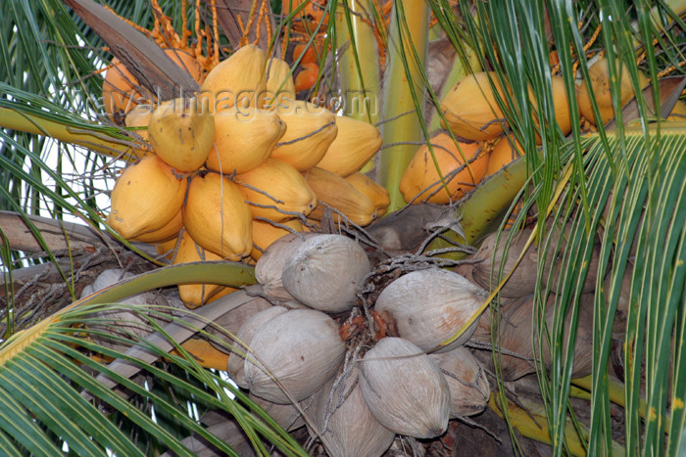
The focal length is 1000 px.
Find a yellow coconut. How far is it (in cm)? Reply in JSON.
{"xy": [450, 170], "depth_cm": 220.9}
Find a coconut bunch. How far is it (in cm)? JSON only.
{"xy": [240, 168], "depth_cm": 200.2}
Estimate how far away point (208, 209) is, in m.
1.965
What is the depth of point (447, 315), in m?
1.874
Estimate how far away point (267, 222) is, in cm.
209.2
